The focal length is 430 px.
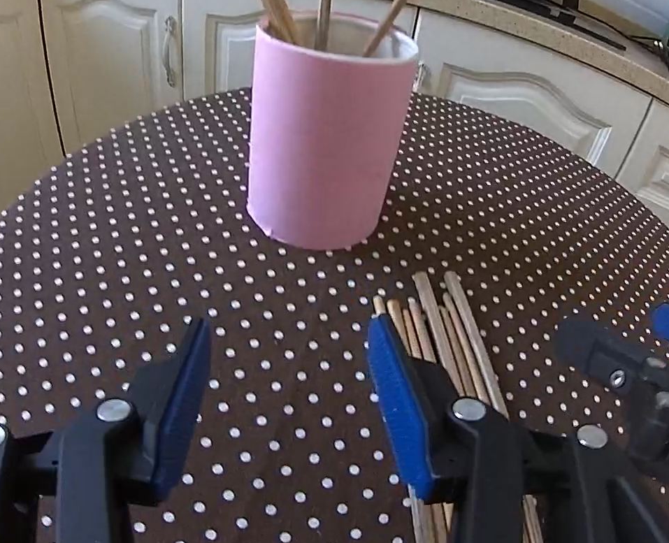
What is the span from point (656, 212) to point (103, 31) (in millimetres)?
1178

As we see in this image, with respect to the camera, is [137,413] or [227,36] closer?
[137,413]

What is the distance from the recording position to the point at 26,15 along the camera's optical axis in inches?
25.29

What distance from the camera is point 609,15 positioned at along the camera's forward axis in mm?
867

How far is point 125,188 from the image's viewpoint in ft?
0.827

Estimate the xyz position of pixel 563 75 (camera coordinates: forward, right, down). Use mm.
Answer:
(552, 368, -288)

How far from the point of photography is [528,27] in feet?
1.683

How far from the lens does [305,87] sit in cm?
17.5

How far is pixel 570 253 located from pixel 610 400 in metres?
0.119

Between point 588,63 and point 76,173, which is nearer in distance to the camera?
point 76,173

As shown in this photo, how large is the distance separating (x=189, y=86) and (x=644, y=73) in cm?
82.5

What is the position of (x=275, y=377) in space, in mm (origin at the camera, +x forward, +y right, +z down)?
(187, -25, 47)

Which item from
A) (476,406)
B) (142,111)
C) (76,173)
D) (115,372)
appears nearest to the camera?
(476,406)

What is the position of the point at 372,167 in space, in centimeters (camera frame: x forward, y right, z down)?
(21.6, 2.0, -5.3)

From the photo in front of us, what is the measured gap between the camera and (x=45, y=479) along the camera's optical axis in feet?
0.203

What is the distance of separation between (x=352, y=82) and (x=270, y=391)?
13.8cm

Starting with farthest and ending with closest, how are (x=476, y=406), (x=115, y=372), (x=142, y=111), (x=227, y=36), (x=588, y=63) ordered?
(x=142, y=111) → (x=227, y=36) → (x=588, y=63) → (x=115, y=372) → (x=476, y=406)

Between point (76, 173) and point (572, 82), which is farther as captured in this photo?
point (572, 82)

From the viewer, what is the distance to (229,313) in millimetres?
205

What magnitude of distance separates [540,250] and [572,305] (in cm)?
5.0

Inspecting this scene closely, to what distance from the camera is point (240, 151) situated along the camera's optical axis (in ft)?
0.986

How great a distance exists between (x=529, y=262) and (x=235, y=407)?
20.6 centimetres

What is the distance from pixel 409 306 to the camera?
227 mm
